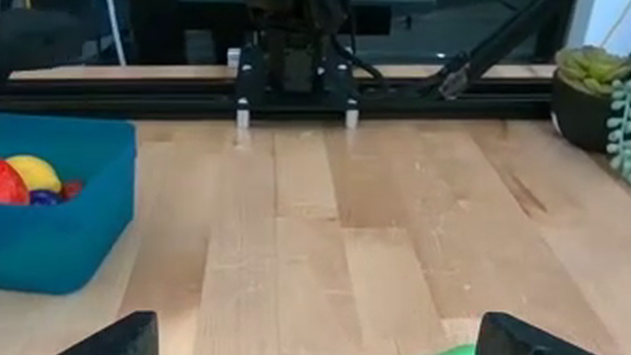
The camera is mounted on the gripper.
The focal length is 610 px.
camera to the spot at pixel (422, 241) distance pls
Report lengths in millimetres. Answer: 422 millimetres
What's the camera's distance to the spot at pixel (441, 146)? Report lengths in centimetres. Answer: 56.6 centimetres
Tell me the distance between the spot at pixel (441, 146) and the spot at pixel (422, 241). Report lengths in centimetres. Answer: 16.6 centimetres
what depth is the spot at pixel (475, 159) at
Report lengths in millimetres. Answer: 544 millimetres
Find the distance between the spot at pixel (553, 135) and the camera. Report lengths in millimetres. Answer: 597 millimetres
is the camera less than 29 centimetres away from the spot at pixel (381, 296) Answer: No
